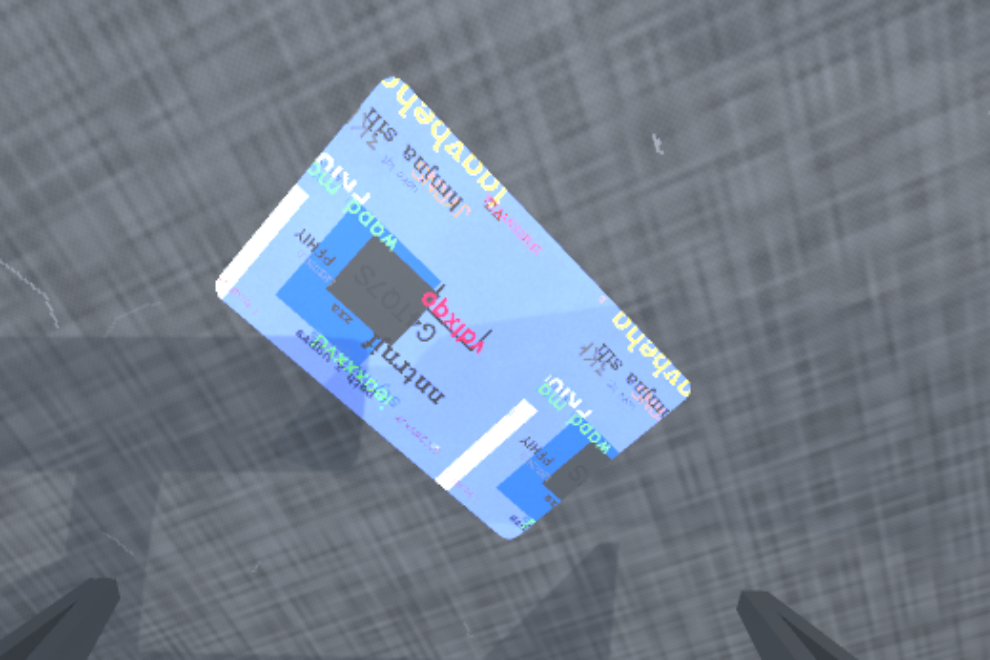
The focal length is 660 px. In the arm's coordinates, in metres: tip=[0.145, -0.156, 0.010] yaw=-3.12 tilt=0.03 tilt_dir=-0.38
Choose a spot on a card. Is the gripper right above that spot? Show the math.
Card: at (449, 317)
Going straight down, the gripper lands at: (438, 468)
Gap right in the picture ≈ 0.001 m
Gap up in the picture ≈ 0.034 m
Picture right, in the arm's axes = (cos(yaw), sin(yaw)) = (cos(-3.12), sin(-3.12)) = (-1.000, -0.022)
Picture up, in the arm's axes = (-sin(yaw), cos(yaw)) = (0.022, -1.000)
Move = gap right · picture right + gap up · picture up = 0.001 · (-1.000, -0.022) + 0.034 · (0.022, -1.000) = (0.000, -0.034) m
Target = tip + move = (0.145, -0.156) + (0.000, -0.034) = (0.145, -0.190) m
Distance to move = √(0.000² + (-0.034)²) = 0.034 m
Lined up (within 0.02 m)? 0.034 ≥ 0.02, so no
